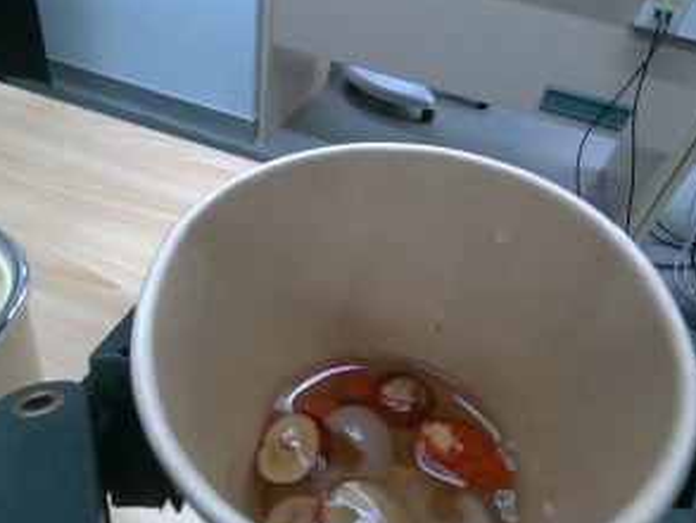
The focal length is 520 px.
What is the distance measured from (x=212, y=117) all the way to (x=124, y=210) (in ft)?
4.364

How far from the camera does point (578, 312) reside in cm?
8.9

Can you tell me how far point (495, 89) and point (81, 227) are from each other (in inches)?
47.29

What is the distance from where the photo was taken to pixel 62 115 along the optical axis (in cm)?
47.6

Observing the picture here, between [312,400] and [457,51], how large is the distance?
4.424ft

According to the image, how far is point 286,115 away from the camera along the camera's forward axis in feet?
5.761

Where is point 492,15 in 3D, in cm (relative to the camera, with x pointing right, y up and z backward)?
(34.5, 58.7, -123.1)

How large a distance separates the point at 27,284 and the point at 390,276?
0.108 m

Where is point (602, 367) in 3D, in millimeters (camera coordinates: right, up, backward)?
(41, -17, -84)

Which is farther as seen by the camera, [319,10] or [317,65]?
[317,65]

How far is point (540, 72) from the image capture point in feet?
4.170

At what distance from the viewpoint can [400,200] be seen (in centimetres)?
10.4

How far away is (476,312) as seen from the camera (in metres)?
0.113

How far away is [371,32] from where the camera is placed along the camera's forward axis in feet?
4.436

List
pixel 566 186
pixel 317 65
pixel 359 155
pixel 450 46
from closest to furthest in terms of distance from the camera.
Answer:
pixel 359 155 → pixel 450 46 → pixel 566 186 → pixel 317 65

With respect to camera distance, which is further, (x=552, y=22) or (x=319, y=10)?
(x=319, y=10)

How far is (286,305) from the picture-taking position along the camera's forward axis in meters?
0.110

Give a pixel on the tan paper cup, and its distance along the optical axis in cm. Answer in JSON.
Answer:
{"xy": [419, 369], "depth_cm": 13.4}
